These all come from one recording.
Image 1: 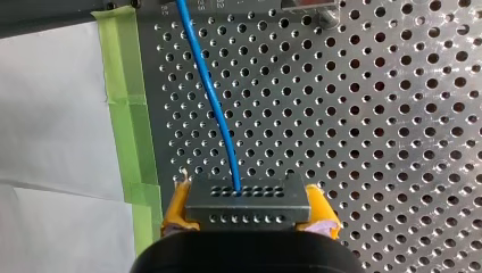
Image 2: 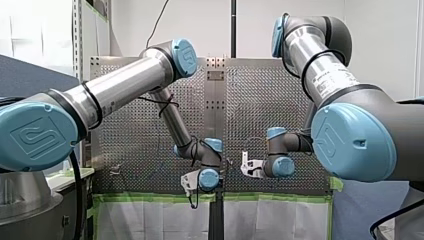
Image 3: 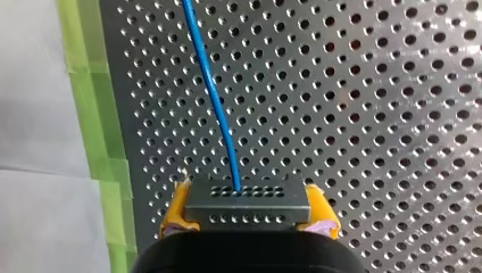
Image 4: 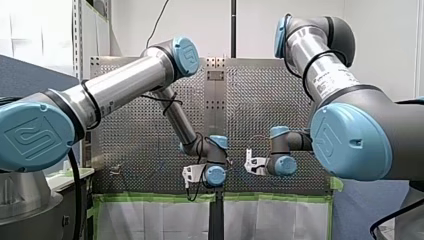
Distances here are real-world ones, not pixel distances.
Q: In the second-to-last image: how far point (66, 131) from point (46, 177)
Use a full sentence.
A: Point (46, 177) lies at a distance from point (66, 131) of about 2.9 inches.
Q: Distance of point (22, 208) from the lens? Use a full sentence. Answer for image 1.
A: The depth of point (22, 208) is 19.0 inches.
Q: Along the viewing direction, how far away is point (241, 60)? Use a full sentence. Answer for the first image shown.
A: Point (241, 60) has a depth from the camera of 12.9 inches.
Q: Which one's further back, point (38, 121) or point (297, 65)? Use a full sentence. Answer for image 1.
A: Of point (38, 121) and point (297, 65), the more remote from the camera is point (38, 121).
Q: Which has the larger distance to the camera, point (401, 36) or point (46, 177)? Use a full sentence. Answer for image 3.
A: Ranking point (401, 36) and point (46, 177) by depth, the farther comes out as point (46, 177).
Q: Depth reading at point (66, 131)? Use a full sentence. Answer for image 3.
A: Along the camera's viewing axis, point (66, 131) is 15.1 inches out.
